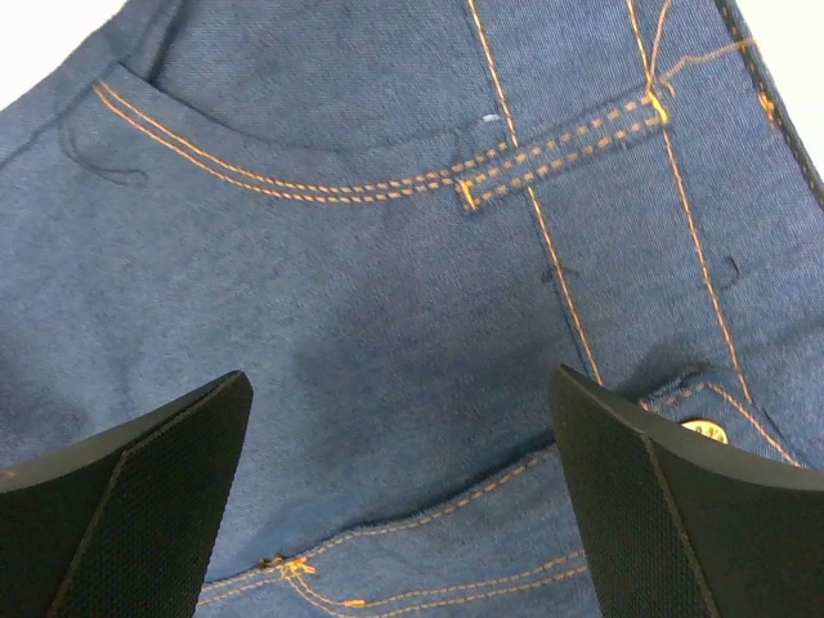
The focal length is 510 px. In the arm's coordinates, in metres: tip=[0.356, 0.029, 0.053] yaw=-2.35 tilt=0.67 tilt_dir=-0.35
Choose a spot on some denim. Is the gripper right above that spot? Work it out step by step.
Denim: pixel (233, 174)
Going straight down, the gripper lands at: (422, 351)
Error right in the picture ≈ -0.067 m
Error up in the picture ≈ 0.059 m
Picture right, in the arm's axes = (cos(yaw), sin(yaw)) = (cos(-2.35), sin(-2.35)) = (-0.703, -0.711)
Picture up, in the arm's axes = (-sin(yaw), cos(yaw)) = (0.711, -0.703)
Move = error right × picture right + error up × picture up = -0.067 × (-0.703, -0.711) + 0.059 × (0.711, -0.703) = (0.089, 0.006) m
Goal = tip + move = (0.356, 0.029) + (0.089, 0.006) = (0.445, 0.035) m
Length of the move = √(0.089² + 0.006²) = 0.089 m
Lined up (within 0.02 m)? 0.089 ≥ 0.02, so no
